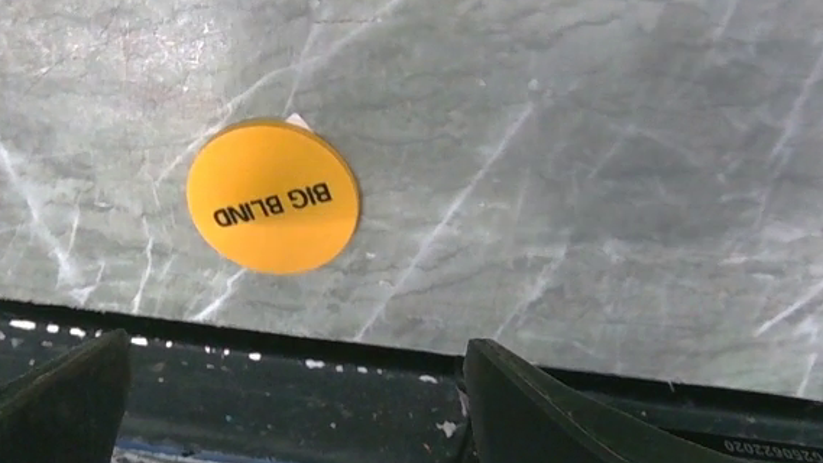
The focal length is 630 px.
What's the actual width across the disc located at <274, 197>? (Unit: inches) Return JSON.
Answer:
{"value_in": 1.9}
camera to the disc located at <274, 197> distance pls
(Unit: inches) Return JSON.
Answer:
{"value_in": 6.7}
